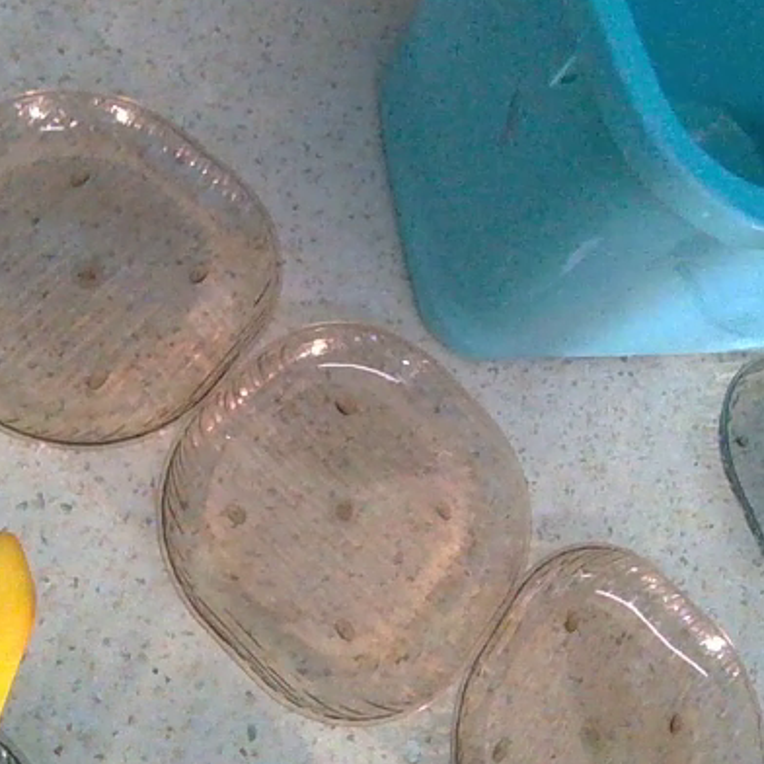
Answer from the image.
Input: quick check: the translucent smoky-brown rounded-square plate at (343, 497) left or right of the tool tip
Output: left
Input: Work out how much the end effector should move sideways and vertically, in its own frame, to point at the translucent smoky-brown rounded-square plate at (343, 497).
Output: left: 1.0 in, then down: 5.7 in
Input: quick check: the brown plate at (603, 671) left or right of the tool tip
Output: right
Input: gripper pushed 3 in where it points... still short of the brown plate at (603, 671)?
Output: yes
